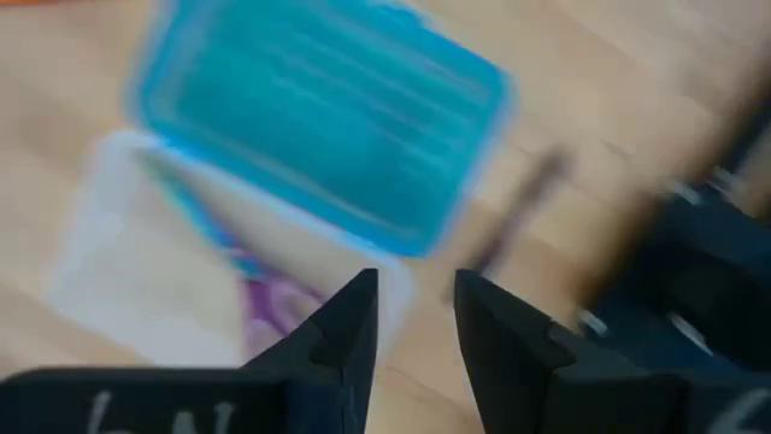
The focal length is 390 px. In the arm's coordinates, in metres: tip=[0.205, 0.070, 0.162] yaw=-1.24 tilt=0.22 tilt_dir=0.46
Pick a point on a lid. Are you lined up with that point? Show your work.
Lid: pixel (311, 92)
Spot straight below the gripper: (403, 211)
Offset right in the picture ≈ -0.065 m
Offset up in the picture ≈ 0.082 m
Picture right, in the arm's axes = (cos(yaw), sin(yaw)) = (cos(-1.24), sin(-1.24)) = (0.325, -0.946)
Picture up, in the arm's axes = (-sin(yaw), cos(yaw)) = (0.946, 0.325)
Move = offset right × picture right + offset up × picture up = -0.065 × (0.325, -0.946) + 0.082 × (0.946, 0.325) = (0.056, 0.088) m
Goal = tip + move = (0.205, 0.070) + (0.056, 0.088) = (0.261, 0.158) m
Length of the move = √(0.056² + 0.088²) = 0.104 m
Lined up (within 0.02 m)? 0.104 ≥ 0.02, so no
